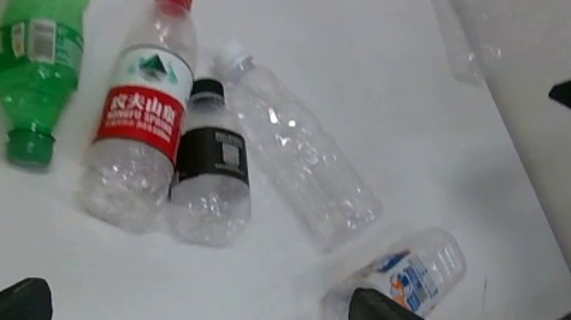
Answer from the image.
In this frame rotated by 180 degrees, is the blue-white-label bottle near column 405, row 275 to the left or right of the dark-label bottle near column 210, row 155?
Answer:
left
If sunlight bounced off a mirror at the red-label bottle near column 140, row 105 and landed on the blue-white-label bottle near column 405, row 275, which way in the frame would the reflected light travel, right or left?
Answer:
right
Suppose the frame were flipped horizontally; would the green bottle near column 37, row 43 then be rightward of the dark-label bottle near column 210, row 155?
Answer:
yes
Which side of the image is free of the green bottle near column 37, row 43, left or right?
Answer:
right
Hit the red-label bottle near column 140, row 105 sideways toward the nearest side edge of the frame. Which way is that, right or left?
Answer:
left
